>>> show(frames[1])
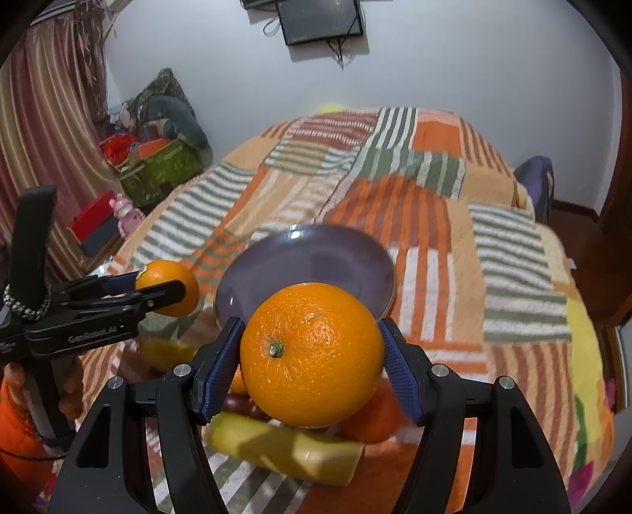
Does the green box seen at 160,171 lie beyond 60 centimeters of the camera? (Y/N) Y
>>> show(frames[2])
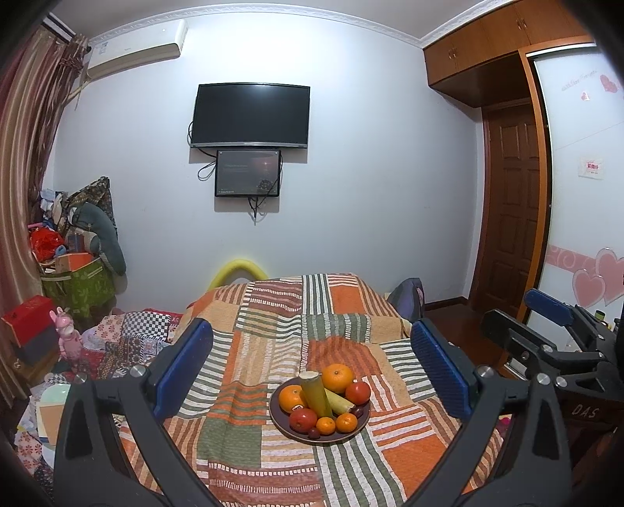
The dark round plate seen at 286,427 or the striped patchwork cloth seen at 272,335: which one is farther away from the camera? the striped patchwork cloth
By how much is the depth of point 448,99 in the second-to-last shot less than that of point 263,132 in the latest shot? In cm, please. 38.3 centimeters
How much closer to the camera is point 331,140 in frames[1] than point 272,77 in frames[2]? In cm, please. 76.7 centimeters
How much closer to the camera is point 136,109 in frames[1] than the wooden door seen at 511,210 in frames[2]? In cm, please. 43.2 centimeters
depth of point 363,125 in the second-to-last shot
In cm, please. about 52.7 centimeters
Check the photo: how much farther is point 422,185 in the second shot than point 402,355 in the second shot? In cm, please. about 115.8 centimeters
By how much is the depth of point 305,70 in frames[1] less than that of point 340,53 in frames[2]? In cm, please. 30.5 centimeters
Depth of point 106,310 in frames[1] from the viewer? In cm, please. about 10.6 centimeters
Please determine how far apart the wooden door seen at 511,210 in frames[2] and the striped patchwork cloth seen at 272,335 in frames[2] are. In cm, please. about 212.0 centimeters
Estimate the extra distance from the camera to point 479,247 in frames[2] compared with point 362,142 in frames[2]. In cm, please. about 38.7 centimeters
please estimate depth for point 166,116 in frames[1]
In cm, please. about 116.5 centimeters
